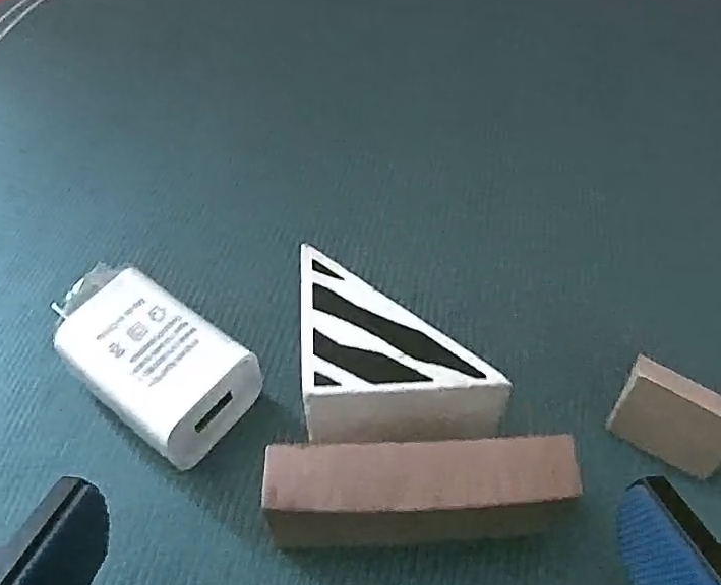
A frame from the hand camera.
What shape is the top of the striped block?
A triangle

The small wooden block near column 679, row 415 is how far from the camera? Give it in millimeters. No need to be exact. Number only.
122

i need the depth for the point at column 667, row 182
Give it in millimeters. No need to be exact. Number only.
204

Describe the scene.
A white USB charger, a black-and-white striped triangular block and two plain wooden blocks lie on a dark teal surface. The longer wooden block sits in front of the striped one, and the other is at the right edge. Two blue and black gripper fingers show at the bottom corners.

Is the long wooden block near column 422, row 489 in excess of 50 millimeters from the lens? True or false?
true

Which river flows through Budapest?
The Danube flows through Budapest.

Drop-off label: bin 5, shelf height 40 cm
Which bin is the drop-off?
Bin 5

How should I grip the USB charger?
Gently, by its long sides

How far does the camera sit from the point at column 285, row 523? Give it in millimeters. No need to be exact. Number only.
108

